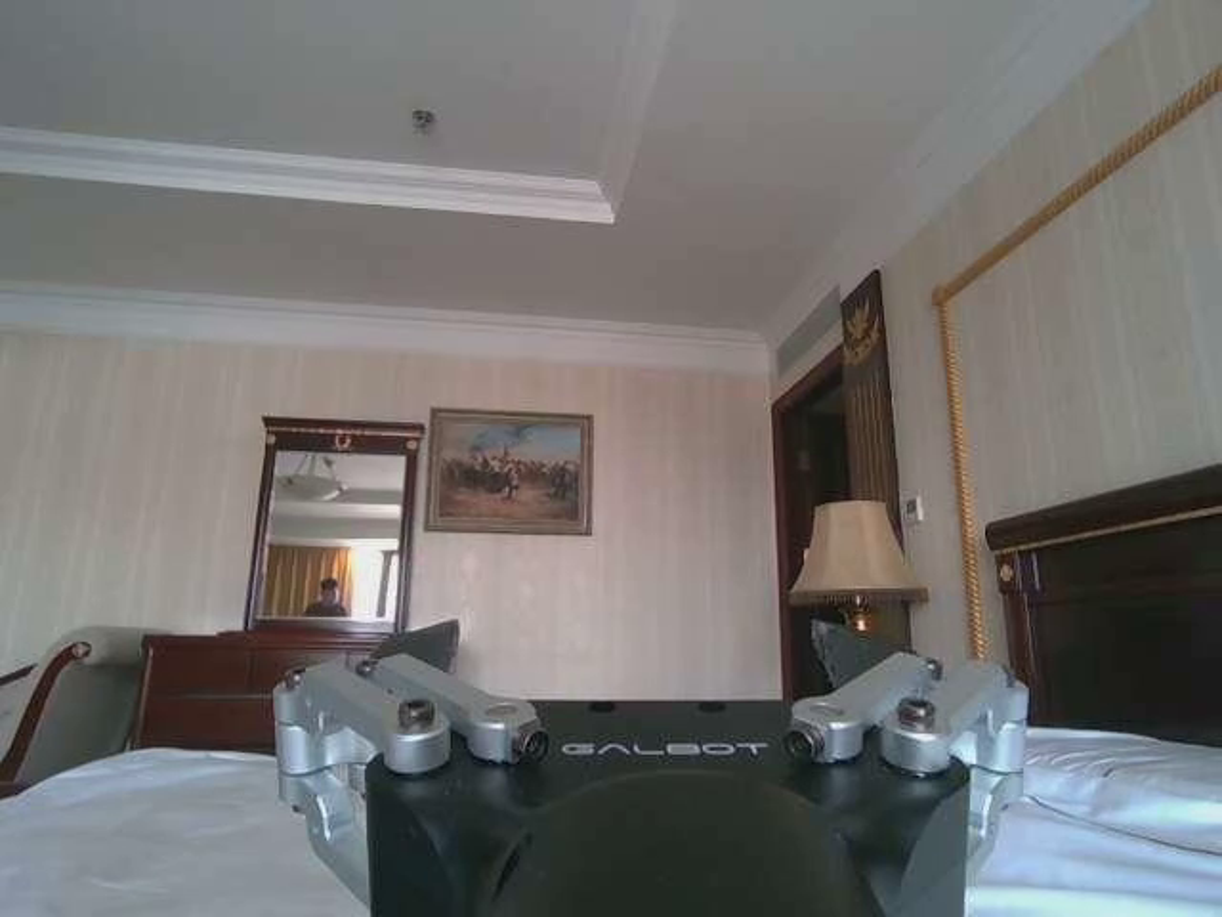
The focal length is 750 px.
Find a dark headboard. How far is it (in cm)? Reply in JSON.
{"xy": [1110, 577], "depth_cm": 162.7}
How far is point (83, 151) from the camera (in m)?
2.64
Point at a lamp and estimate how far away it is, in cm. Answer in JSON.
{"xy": [854, 564], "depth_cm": 231.8}
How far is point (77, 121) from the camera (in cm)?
254.9
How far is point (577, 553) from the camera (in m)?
3.56
